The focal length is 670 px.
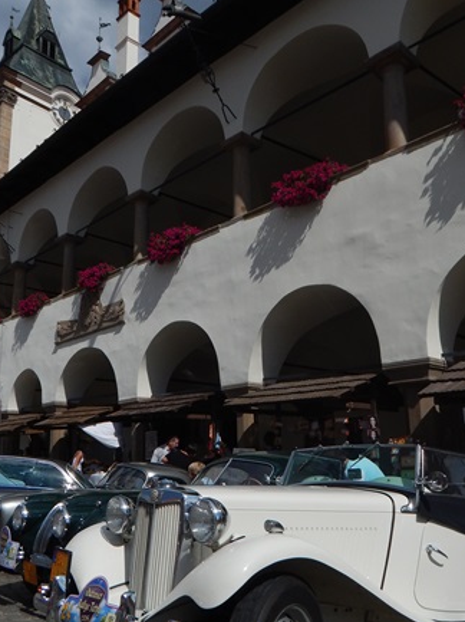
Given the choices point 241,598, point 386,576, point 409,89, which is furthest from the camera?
point 409,89

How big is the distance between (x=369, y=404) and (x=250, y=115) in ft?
20.3

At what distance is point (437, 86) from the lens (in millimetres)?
13726

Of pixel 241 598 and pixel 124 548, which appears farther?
pixel 124 548

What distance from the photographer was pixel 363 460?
4.82 metres

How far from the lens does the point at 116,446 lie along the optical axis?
14.6 metres

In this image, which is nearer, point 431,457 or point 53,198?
point 431,457

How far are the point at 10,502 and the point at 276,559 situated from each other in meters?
5.29

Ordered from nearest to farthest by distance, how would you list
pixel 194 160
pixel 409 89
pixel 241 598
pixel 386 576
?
pixel 241 598 < pixel 386 576 < pixel 409 89 < pixel 194 160

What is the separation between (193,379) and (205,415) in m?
3.94

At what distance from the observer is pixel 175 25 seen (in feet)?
73.4

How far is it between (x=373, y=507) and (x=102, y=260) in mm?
20496

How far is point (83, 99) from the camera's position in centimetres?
2821

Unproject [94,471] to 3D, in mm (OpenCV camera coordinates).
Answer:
(-2926, 3396, 13991)

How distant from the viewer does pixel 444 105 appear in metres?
14.3

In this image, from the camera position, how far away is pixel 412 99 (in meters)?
14.3

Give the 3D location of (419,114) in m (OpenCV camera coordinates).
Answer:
(4.05, -4.25, 14.71)

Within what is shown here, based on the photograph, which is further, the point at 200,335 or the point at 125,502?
the point at 200,335

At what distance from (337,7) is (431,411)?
7.11 metres

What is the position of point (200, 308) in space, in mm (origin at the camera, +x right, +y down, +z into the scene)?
(-640, -53, 13247)

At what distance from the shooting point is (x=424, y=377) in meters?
9.28

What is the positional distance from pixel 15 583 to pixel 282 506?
15.7ft

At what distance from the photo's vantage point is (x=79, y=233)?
1831 centimetres
